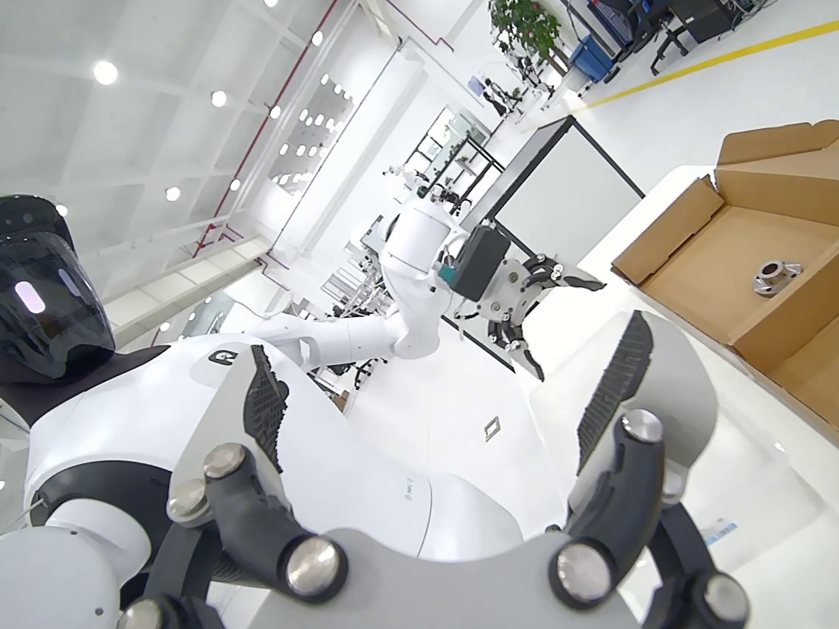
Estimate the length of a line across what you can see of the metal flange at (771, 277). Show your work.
Actual size ≈ 5.9 cm
Edge pixels: (755, 293), (791, 261)
Size in pixels = sqrt((791 - 755)^2 + (293 - 261)^2) = 48 px
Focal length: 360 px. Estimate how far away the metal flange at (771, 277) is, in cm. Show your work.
Distance = focal length * actual size / size in pixels = 360 * 5.9 / 48 = 44.2 cm
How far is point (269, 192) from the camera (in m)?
5.896
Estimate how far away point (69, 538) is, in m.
0.264
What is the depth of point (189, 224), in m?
5.457
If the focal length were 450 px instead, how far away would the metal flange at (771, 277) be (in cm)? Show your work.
Distance = focal length * actual size / size in pixels = 450 * 5.9 / 48 = 55.3 cm
